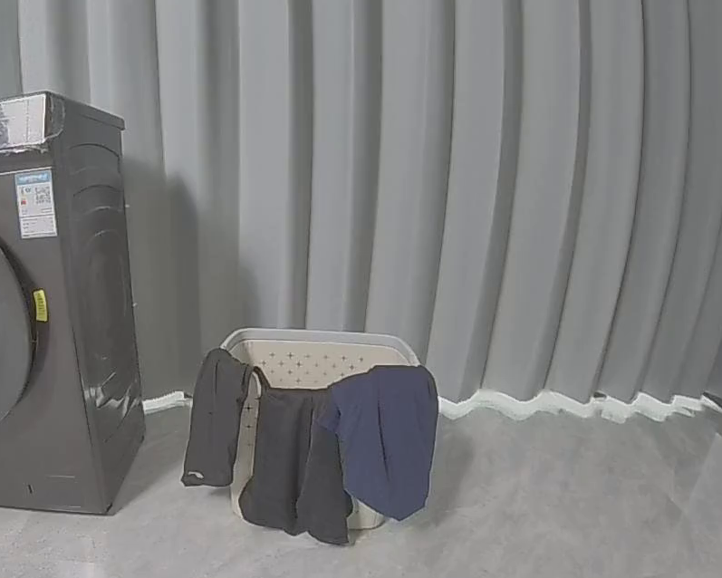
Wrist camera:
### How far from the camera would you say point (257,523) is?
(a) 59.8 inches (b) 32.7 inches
b

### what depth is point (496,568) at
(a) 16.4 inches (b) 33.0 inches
b

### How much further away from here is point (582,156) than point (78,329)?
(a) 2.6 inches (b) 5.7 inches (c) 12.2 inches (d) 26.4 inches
d

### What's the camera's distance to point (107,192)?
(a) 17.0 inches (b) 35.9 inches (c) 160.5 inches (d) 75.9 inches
b

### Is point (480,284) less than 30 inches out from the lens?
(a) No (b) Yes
a

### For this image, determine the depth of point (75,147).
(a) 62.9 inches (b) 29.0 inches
b

